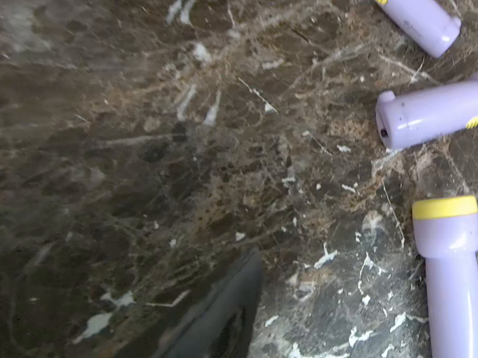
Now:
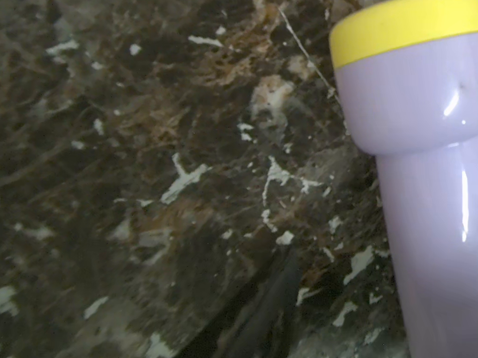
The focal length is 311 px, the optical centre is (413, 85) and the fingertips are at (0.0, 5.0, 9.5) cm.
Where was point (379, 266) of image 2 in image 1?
[407, 325]
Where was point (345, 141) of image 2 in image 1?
[401, 251]
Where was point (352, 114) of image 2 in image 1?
[420, 239]
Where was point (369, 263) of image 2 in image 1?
[403, 322]
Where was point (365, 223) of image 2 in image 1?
[404, 298]
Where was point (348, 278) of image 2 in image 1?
[392, 329]
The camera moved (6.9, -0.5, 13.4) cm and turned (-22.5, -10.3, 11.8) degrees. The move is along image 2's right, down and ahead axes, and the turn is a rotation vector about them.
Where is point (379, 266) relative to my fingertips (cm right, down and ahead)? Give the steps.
Match in image 1: (407, 325)
Lens distortion: small
Without the rotation = (407, 325) rotated by (22.5, 10.3, -11.8) degrees = (490, 165)
Shift in x = 490 - 379 = 111 px
Pixels from centre = 490 - 413 = 77 px
Depth = (focal length × move right - pixels from centre × move ahead) / shift = (311 × 6.9 - 77 × 13.4) / 111 = (2145.9 - 1031.8) / 111 = 1114.1 / 111 = 10.0 cm
Right of the camera ≈ -1.1 cm
Down from the camera ≈ 5.4 cm
From the fingertips = (right, down, depth) - fingertips = (-1.1, 5.4, 10.0) - (0.0, 5.0, 9.5) = (-1.1, 0.4, 0.5) cm
Between the fingers? yes
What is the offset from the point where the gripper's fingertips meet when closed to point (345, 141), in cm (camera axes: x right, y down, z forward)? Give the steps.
Match in image 1: (401, 251)
Lens distortion: small
Without the rotation = (401, 251) rotated by (22.5, 10.3, -11.8) degrees = (475, 111)
Shift in x = 475 - 345 = 130 px
Pixels from centre = 475 - 413 = 62 px
Depth = (focal length × move right - pixels from centre × move ahead) / shift = (311 × 6.9 - 62 × 13.4) / 130 = (2145.9 - 830.8) / 130 = 1315.1 / 130 = 10.1 cm
Right of the camera = (x - centre x) × depth / focal length = (345 - 413) × 10.1 / 311 = -2.2 cm
Down from the camera = (y - centre y) × depth / focal length = (141 - 85) × 10.1 / 311 = 1.8 cm
From the fingertips = (right, down, depth) - fingertips = (-2.2, 1.8, 10.1) - (0.0, 5.0, 9.5) = (-2.2, -3.2, 0.6) cm
Between the fingers? no
